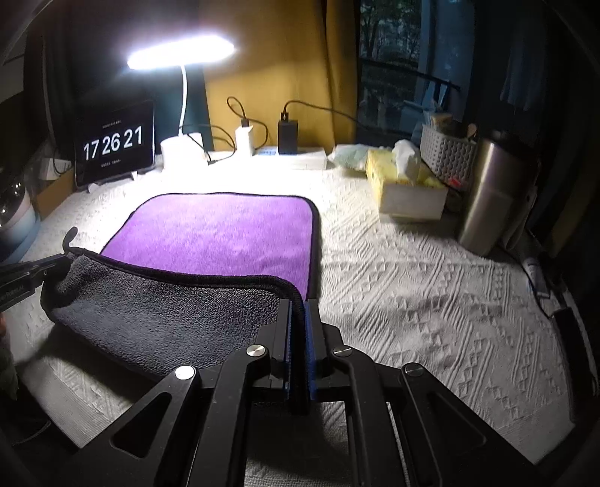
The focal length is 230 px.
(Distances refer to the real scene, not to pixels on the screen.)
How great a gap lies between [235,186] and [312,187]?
13.1cm

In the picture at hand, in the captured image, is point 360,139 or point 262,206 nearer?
point 262,206

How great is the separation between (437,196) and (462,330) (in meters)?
0.166

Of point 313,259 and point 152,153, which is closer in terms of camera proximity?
point 313,259

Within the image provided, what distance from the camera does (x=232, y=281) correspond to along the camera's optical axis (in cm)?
15.5

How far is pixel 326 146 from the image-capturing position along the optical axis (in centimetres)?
47.2

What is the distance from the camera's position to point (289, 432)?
0.395 ft

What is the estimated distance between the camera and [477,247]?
0.245 meters

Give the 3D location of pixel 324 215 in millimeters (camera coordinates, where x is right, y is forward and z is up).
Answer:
(37, 316, 41)

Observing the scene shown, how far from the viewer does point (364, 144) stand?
0.489 m

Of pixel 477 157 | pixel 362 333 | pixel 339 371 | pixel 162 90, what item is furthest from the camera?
pixel 162 90

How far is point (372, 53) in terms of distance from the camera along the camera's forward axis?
1.502 m

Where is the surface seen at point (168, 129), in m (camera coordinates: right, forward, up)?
(-0.310, 0.446, 0.280)

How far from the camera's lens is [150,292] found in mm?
147

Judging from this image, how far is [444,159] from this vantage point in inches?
13.78

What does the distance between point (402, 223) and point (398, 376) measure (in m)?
0.274

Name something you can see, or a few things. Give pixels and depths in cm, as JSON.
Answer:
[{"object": "yellow tissue box", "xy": [405, 184], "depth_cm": 25.0}, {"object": "basket", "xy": [446, 153], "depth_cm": 34.4}, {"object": "steel flask", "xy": [487, 195], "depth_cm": 20.5}, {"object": "towel", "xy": [224, 232], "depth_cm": 27.7}]

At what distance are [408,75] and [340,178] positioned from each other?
2.151m
